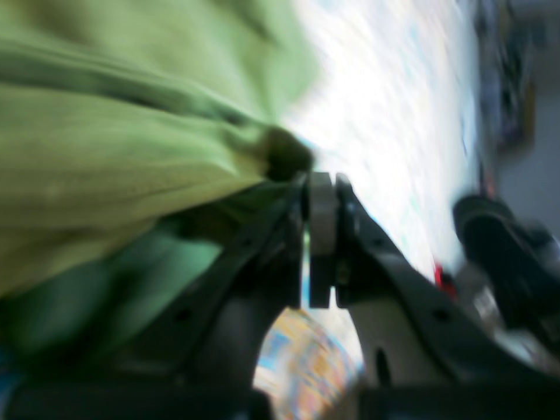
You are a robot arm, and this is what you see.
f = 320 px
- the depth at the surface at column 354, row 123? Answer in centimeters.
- ~32.8 cm
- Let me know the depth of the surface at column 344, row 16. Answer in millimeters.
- ~305 mm
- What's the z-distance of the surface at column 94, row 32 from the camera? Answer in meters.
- ~0.144 m
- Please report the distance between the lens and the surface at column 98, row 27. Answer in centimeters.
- ~14.6 cm
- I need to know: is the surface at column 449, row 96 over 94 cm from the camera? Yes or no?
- No
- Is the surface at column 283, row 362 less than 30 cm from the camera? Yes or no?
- Yes
